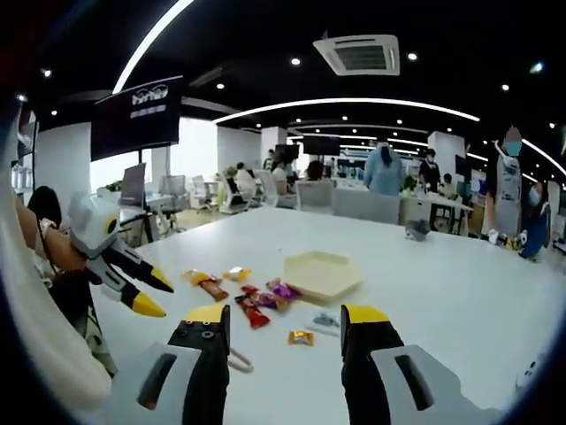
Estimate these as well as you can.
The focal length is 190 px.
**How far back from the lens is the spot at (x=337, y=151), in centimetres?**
280.4 cm.

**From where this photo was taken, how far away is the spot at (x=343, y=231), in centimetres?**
84.1 cm.

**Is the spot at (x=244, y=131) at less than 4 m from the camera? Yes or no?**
No.

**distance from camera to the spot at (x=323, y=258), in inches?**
21.6 in.

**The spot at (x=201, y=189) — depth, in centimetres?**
424.3 cm.

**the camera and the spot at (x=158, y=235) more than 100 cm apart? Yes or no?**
Yes.

